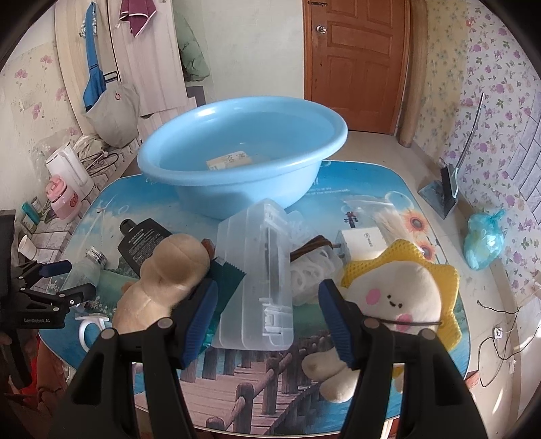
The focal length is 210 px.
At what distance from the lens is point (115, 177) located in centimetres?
69.3

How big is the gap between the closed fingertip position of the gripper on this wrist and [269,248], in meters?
0.025

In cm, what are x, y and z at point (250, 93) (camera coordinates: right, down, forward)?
(-13.6, -101.9, 133.3)

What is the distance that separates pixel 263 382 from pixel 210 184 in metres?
0.158

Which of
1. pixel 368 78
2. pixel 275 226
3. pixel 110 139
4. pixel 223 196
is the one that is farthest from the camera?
pixel 368 78

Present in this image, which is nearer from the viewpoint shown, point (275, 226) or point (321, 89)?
point (275, 226)

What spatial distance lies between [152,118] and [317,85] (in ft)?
3.892

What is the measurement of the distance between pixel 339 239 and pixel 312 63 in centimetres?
155.0

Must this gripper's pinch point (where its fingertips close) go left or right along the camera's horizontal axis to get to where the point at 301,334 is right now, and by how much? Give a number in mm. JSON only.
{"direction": "right", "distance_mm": 26}

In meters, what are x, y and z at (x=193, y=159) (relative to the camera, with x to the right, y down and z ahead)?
(-0.113, -0.105, 0.289)

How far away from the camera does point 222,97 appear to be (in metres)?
1.341

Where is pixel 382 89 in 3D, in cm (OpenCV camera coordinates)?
(93.7, -113.5, 122.2)

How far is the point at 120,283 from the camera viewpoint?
0.622 ft

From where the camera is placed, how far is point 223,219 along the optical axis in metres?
0.232

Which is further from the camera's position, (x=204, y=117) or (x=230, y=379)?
(x=204, y=117)

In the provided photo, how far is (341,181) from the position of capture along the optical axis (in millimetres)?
283

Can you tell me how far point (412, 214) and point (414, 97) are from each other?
164.7cm

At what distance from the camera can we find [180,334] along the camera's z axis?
6.8 centimetres

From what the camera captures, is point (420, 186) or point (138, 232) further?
point (420, 186)

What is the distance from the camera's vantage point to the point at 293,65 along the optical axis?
1156 mm

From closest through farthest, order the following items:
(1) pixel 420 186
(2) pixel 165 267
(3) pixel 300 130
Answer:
(2) pixel 165 267, (3) pixel 300 130, (1) pixel 420 186

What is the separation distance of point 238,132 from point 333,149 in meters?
0.204

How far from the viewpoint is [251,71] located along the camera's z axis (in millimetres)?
1193

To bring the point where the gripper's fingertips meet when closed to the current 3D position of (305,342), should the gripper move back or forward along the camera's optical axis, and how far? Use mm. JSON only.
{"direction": "forward", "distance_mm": 19}

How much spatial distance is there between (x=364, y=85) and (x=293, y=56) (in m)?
0.603

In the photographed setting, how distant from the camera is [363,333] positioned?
69mm

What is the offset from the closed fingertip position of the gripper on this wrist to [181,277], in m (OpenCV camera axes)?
(-0.061, -0.002, 0.003)
